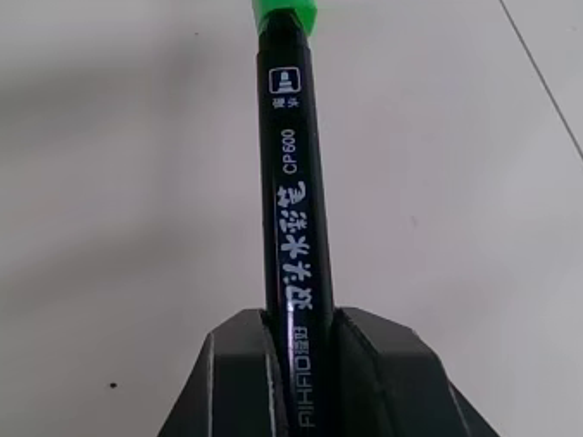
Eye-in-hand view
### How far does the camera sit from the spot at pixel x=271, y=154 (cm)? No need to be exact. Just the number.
10

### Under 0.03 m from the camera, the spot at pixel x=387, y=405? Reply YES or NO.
NO

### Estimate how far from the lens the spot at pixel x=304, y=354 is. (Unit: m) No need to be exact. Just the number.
0.09

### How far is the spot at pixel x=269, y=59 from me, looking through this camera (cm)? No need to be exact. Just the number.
11

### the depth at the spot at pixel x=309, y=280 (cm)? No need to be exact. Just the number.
9

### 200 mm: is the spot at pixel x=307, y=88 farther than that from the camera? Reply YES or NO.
NO

